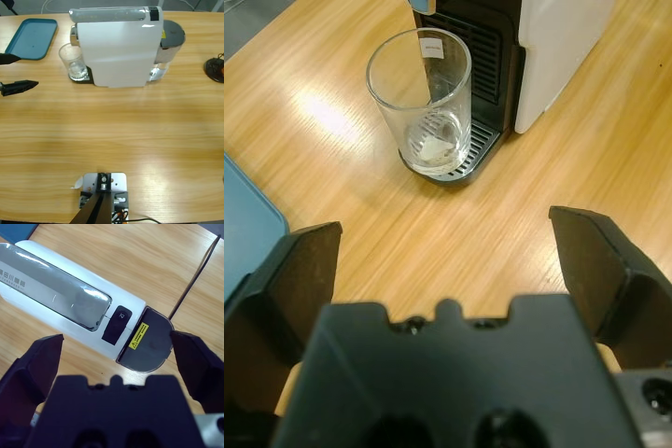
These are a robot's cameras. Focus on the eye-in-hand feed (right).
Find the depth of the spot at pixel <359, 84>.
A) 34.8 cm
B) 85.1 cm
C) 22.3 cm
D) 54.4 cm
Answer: A
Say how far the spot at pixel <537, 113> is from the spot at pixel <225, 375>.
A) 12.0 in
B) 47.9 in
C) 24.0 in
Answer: A
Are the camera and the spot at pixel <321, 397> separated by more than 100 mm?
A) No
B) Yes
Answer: A
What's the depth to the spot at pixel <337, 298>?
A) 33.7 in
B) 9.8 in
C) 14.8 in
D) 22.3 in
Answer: B
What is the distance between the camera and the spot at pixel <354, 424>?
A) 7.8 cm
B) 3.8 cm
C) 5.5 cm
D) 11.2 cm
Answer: B
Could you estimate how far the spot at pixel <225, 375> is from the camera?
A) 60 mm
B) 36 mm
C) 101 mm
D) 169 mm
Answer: A
